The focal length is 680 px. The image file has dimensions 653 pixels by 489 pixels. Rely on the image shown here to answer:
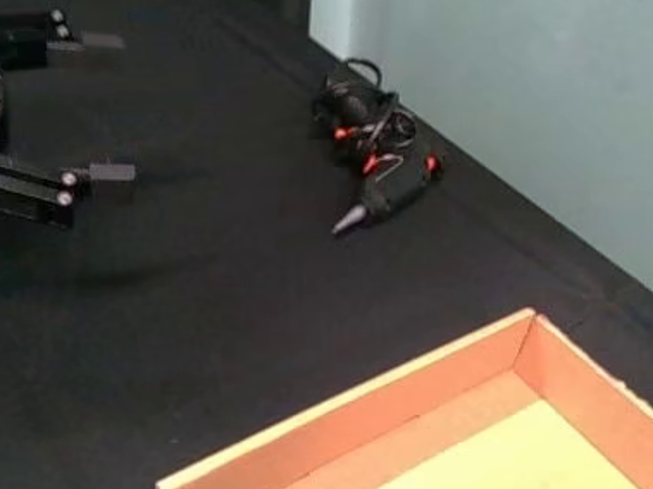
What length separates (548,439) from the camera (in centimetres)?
32.1

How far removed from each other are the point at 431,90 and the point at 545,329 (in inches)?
27.28

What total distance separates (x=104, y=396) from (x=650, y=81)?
0.616 metres

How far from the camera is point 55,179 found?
0.911 feet

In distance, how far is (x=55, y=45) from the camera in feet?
1.050

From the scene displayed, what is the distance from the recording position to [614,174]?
74.9cm

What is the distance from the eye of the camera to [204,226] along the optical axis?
1.382 feet

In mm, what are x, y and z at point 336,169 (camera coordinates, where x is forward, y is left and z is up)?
(494, -7, 53)

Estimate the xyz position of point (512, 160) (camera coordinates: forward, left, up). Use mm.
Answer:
(873, -237, 105)

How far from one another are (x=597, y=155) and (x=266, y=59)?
38.8cm

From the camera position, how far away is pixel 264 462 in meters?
0.263

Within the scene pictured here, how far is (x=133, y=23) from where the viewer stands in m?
0.649

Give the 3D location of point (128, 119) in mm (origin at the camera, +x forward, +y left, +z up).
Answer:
(511, 146, 91)

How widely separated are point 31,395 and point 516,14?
2.314 feet

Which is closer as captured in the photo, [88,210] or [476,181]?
[88,210]

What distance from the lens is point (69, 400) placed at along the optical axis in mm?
307

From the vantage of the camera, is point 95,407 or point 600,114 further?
point 600,114

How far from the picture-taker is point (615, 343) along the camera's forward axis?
385mm

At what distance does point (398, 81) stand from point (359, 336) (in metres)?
0.730

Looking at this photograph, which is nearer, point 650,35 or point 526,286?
point 526,286

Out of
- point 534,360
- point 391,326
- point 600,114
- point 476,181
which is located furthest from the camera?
point 600,114

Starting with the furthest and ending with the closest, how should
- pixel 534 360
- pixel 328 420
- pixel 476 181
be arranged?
pixel 476 181, pixel 534 360, pixel 328 420
